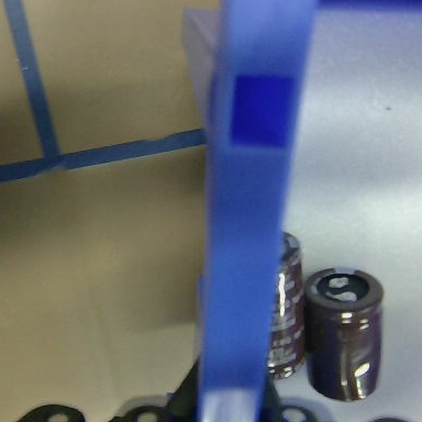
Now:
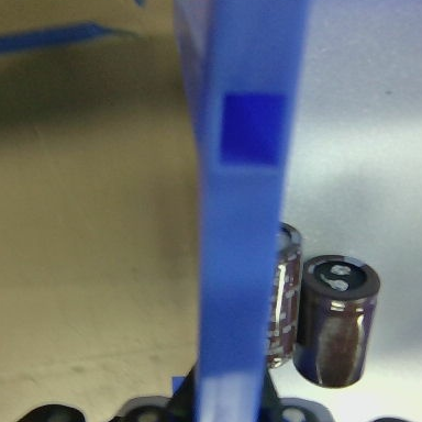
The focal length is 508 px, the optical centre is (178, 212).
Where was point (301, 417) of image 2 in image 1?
on the gripper
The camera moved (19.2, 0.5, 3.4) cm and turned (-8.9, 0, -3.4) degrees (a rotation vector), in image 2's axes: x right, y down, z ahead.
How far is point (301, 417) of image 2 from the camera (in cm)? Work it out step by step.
Match in image 1: it moves with the camera, so can't triangulate
Depth ≈ 11.1 cm
